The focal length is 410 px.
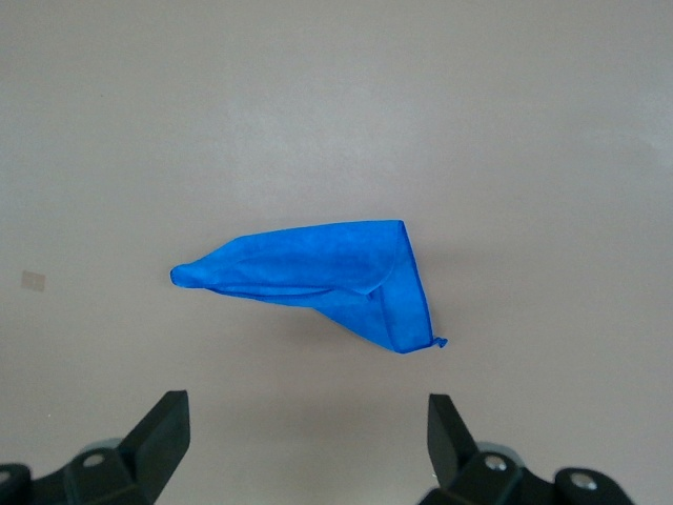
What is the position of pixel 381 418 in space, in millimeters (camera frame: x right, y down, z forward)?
(60, 234, 579)

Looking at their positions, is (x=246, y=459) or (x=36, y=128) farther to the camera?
(x=246, y=459)

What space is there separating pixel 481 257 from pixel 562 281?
0.393 feet

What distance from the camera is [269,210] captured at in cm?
53.4

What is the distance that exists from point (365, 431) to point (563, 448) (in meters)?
0.292

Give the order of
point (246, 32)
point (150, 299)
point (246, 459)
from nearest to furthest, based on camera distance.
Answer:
point (246, 32) < point (150, 299) < point (246, 459)

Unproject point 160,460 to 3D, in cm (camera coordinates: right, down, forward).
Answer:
(-5.6, 6.4, 12.6)

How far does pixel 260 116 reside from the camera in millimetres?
515

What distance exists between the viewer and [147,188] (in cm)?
52.4

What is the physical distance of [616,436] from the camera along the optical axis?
1.936ft

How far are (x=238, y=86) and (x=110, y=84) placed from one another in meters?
0.159

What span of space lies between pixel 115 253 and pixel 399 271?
0.378 m

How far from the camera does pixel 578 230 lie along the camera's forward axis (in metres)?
0.546

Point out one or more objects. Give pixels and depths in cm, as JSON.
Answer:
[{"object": "towel", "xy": [326, 284], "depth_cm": 53.6}]

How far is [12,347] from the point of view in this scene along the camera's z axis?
0.550m

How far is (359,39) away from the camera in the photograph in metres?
0.504

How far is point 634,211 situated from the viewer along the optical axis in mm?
544

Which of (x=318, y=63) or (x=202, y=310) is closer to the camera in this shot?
(x=318, y=63)
